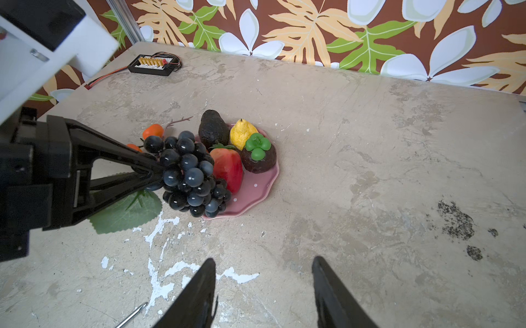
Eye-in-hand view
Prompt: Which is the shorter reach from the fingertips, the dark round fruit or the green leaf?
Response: Closer one's the green leaf.

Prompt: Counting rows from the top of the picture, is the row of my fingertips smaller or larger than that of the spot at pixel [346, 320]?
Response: The row number is smaller for the fingertips.

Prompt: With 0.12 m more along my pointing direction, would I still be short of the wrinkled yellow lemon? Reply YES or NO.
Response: YES

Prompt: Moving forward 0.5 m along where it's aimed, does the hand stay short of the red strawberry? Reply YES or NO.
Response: NO

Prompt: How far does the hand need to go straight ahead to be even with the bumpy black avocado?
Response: About 0.268 m along the axis.

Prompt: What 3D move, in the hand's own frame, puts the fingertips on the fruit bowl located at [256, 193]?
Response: Move the gripper 0.007 m to the left, 0.102 m down and 0.205 m forward.

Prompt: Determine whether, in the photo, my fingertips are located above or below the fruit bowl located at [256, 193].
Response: The fingertips appear below the fruit bowl located at [256, 193] in the photo.

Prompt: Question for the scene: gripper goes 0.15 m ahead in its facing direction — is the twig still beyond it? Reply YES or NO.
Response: YES

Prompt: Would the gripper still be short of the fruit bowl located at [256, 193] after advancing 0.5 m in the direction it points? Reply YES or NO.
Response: NO

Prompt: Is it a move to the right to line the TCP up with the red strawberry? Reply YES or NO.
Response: NO

